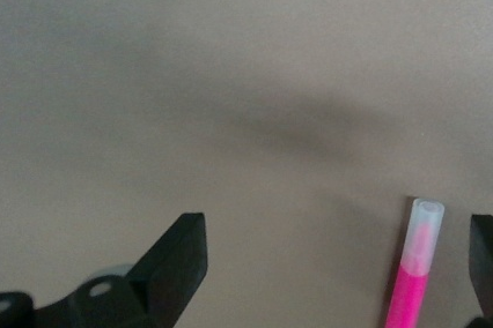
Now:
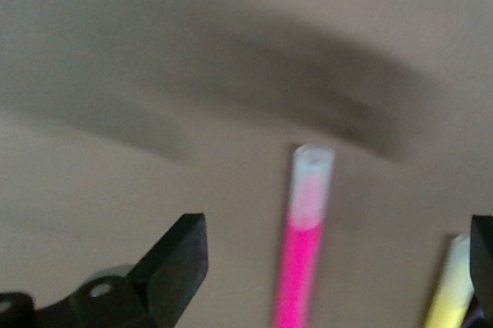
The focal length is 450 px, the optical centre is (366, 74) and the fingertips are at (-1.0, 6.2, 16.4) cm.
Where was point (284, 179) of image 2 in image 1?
[398, 231]
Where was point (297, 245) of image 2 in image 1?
[409, 291]
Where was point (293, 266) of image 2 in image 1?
[403, 312]
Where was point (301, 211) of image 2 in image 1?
[415, 258]
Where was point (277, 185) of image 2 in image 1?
[391, 235]
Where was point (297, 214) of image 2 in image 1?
[411, 261]
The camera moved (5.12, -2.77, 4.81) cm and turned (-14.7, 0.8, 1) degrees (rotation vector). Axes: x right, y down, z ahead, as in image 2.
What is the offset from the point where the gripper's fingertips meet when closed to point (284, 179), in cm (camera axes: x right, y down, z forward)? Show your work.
Match in image 1: (398, 231)
Lens distortion: small
Corrected for the turn = (398, 231) rotated by (14.7, -0.8, -1) degrees = (392, 109)
Parallax in x = 392 − 284 = 108 px
Pixels from centre = 392 − 366 = 26 px
Depth = (focal length × move right − pixels from centre × move ahead) ÷ parallax = (450 × 5.12 − 26 × 4.81) ÷ 108 = (2304 − 125.06) ÷ 108 = 2178.94 ÷ 108 = 20.2 cm
Right of the camera = (x − centre x) × depth ÷ focal length = (284 − 366) × 20.2 ÷ 450 = -3.7 cm
Down from the camera = (y − centre y) × depth ÷ focal length = (179 − 74) × 20.2 ÷ 450 = 4.7 cm
From the fingertips = (right, down, depth) − fingertips = (-3.7, 4.7, 20.2) − (-1.0, 6.2, 16.4) = (-2.7, -1.5, 3.8) cm
Would the fingertips close on that exact spot? no
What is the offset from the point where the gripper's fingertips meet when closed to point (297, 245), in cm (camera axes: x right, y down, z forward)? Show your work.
Match in image 1: (409, 291)
Lens distortion: small
Corrected for the turn = (409, 291) rotated by (14.7, -0.8, -1) degrees = (402, 161)
Parallax in x = 402 − 297 = 105 px
Pixels from centre = 402 − 366 = 36 px
Depth = (focal length × move right − pixels from centre × move ahead) ÷ parallax = (450 × 5.12 − 36 × 4.81) ÷ 105 = (2304 − 173.16) ÷ 105 = 2130.84 ÷ 105 = 20.3 cm
Right of the camera = (x − centre x) × depth ÷ focal length = (297 − 366) × 20.3 ÷ 450 = -3.1 cm
Down from the camera = (y − centre y) × depth ÷ focal length = (245 − 74) × 20.3 ÷ 450 = 7.7 cm
From the fingertips = (right, down, depth) − fingertips = (-3.1, 7.7, 20.3) − (-1.0, 6.2, 16.4) = (-2.1, 1.5, 3.9) cm
Would the fingertips close on that exact spot? no
